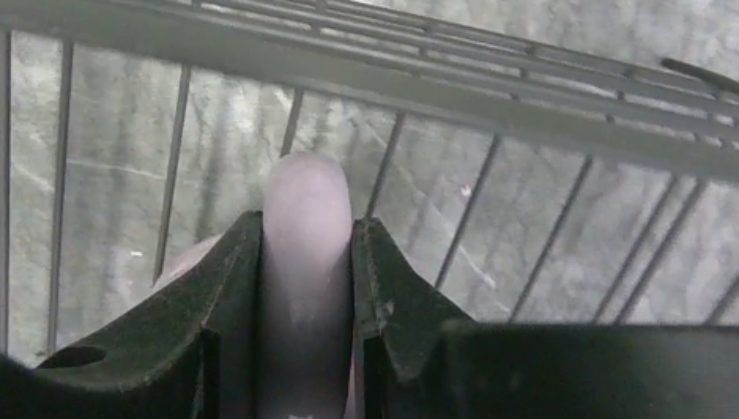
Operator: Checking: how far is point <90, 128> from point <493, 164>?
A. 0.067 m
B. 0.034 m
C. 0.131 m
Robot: C
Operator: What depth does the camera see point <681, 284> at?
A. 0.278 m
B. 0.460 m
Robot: A
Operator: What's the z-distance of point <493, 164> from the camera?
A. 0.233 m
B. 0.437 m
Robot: A
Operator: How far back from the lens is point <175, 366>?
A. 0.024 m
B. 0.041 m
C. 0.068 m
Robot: C
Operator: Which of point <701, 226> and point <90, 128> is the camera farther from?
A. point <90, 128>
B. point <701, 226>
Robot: B
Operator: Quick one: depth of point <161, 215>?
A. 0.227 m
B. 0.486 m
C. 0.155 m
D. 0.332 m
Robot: A
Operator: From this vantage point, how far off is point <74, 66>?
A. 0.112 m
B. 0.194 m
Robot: B
